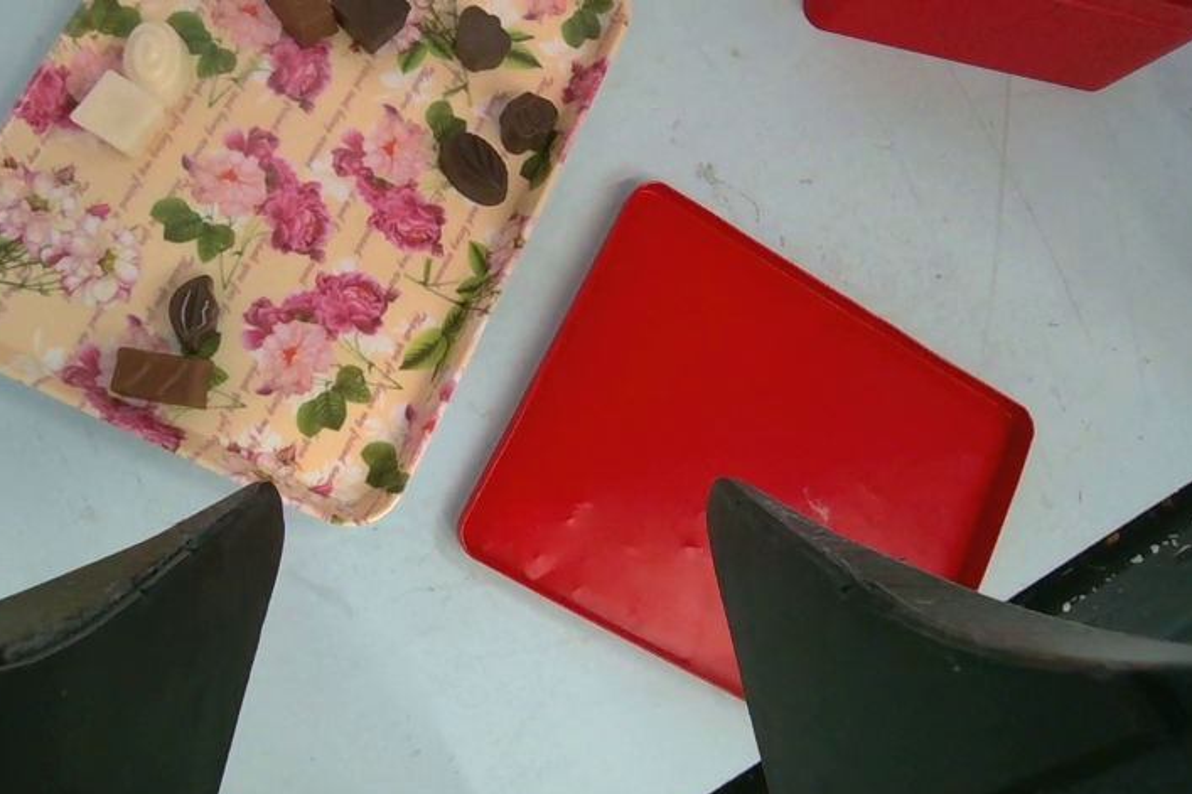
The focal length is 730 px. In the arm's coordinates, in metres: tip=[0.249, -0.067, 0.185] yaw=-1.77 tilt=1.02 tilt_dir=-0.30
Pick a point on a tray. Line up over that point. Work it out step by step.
Tray: pixel (746, 405)
Going straight down, the gripper lands at: (432, 497)
Error right in the picture: about 0.154 m
Error up in the picture: about 0.044 m
Picture right, in the arm's axes = (cos(yaw), sin(yaw)) = (cos(-1.77), sin(-1.77)) = (-0.198, -0.980)
Picture up, in the arm's axes = (-sin(yaw), cos(yaw)) = (0.980, -0.198)
Move = error right * picture right + error up * picture up = 0.154 * (-0.198, -0.980) + 0.044 * (0.980, -0.198) = (0.013, -0.160) m
New position = tip + move = (0.249, -0.067) + (0.013, -0.160) = (0.262, -0.227) m
Length of the move = sqrt(0.013^2 + (-0.160)^2) = 0.161 m
Lined up before moving (within 0.02 m)? 0.161 >= 0.02, so no
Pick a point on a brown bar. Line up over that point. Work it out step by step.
Brown bar: pixel (161, 376)
Going straight down, the gripper lands at: (432, 497)
Error right in the picture: about -0.113 m
Error up in the picture: about 0.049 m
Picture right, in the arm's axes = (cos(yaw), sin(yaw)) = (cos(-1.77), sin(-1.77)) = (-0.198, -0.980)
Picture up, in the arm's axes = (-sin(yaw), cos(yaw)) = (0.980, -0.198)
Move = error right * picture right + error up * picture up = -0.113 * (-0.198, -0.980) + 0.049 * (0.980, -0.198) = (0.070, 0.101) m
New position = tip + move = (0.249, -0.067) + (0.070, 0.101) = (0.319, 0.034) m
Length of the move = sqrt(0.070^2 + 0.101^2) = 0.123 m
Lined up before moving (within 0.02 m)? 0.123 >= 0.02, so no
